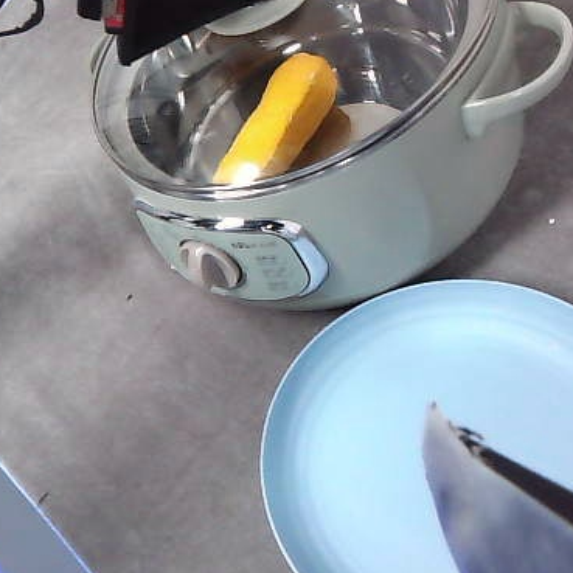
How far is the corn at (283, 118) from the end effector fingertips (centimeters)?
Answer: The separation between the fingertips and the corn at (283, 118) measures 34.4 centimeters.
